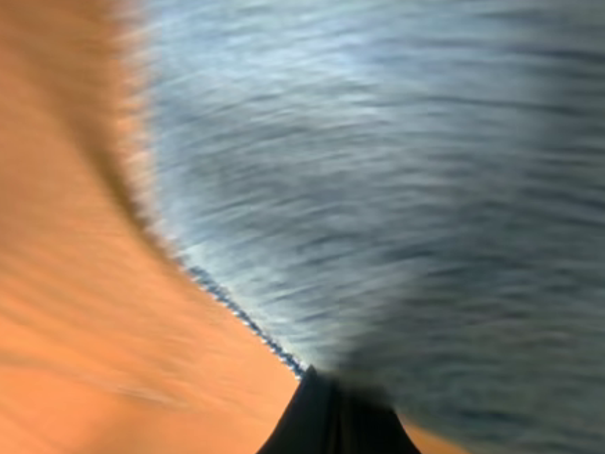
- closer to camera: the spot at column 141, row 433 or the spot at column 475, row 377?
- The spot at column 475, row 377
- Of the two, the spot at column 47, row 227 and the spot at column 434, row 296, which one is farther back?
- The spot at column 47, row 227
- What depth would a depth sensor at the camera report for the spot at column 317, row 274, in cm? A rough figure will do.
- 8 cm
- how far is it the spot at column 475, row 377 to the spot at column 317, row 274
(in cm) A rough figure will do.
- 3 cm
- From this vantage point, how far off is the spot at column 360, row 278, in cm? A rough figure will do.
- 8 cm
